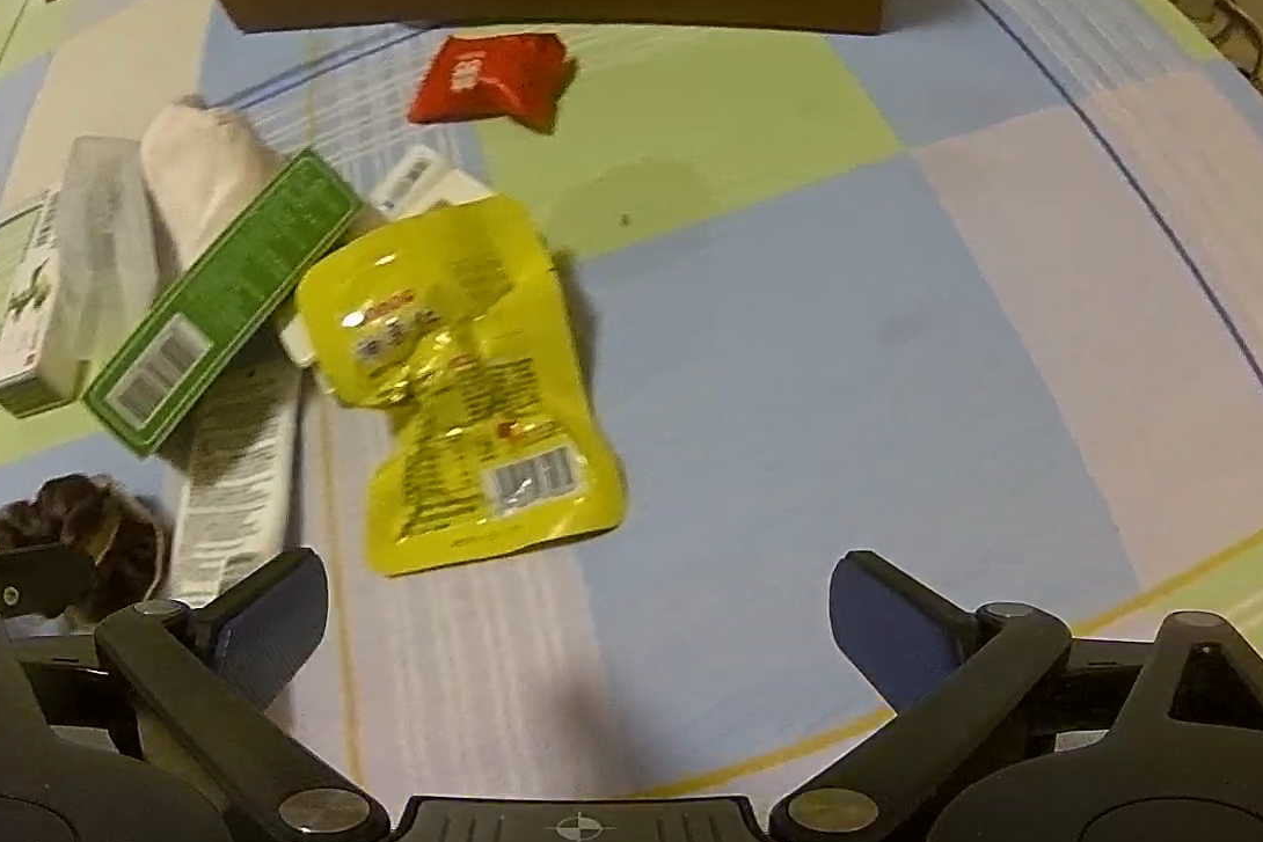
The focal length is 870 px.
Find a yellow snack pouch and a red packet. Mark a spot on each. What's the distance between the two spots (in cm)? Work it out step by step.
Yellow snack pouch: at (435, 322), depth ~ 25.6 cm
Red packet: at (518, 77), depth ~ 33.2 cm
Gap across the image ~ 10.2 cm
Depth gap = 33.2 - 25.6 = 7.6 cm
Total distance = sqrt(gap across the image**2 + depth gap**2) = sqrt(10.2**2 + 7.6**2) = 12.7 cm
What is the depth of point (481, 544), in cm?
24.8
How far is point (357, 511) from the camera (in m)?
0.267
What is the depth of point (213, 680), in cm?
7.6
